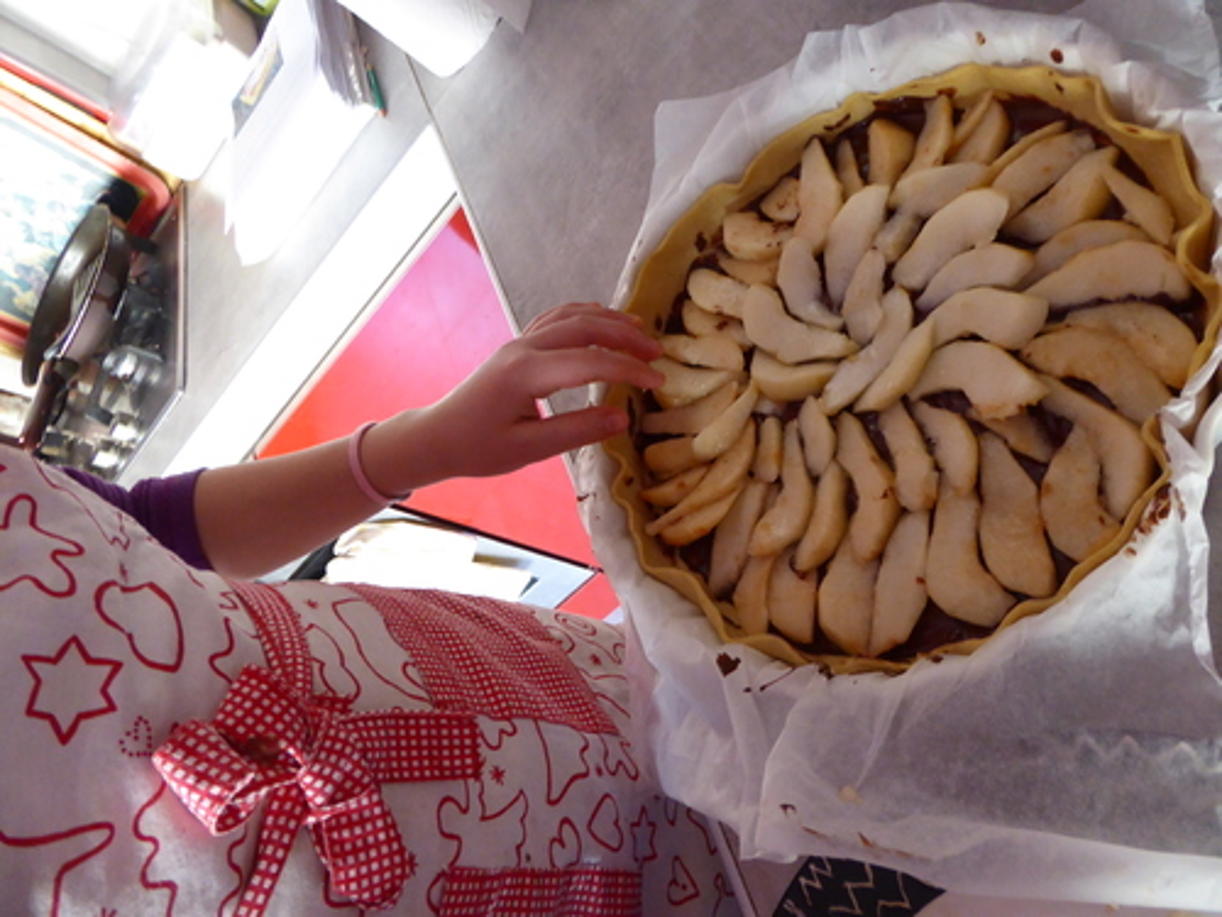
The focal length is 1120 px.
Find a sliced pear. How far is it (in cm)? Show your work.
Pixel: (1013, 524)
Opposite edges: (988, 434), (1032, 595)
Apparent size = √((1032 - 988)² + (595 - 434)²) = 167 px
Real size ≈ 8.4 cm
Depth = focal length × real size / apparent size = 1120 × 8.4 / 167 = 56.3 cm
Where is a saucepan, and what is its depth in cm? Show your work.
Pixel: (74, 314)
Opposite edges: (23, 446), (111, 213)
Apparent size = √((111 - 23)² + (446 - 213)²) = 249 px
Real size ≈ 28.1 cm
Depth = focal length × real size / apparent size = 1120 × 28.1 / 249 = 126.4 cm
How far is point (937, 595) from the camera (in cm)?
57.5
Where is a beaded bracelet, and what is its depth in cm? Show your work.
Pixel: (360, 470)
Opposite edges: (350, 436), (384, 504)
Apparent size = √((384 - 350)² + (504 - 436)²) = 76 px
Real size ≈ 5.0 cm
Depth = focal length × real size / apparent size = 1120 × 5.0 / 76 = 73.7 cm
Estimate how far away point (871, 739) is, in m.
0.561
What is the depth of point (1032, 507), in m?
0.564
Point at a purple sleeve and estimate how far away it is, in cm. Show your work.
Pixel: (157, 509)
Opposite edges: (67, 468), (211, 563)
Apparent size = √((211 - 67)² + (563 - 468)²) = 173 px
Real size ≈ 11.1 cm
Depth = focal length × real size / apparent size = 1120 × 11.1 / 173 = 71.9 cm
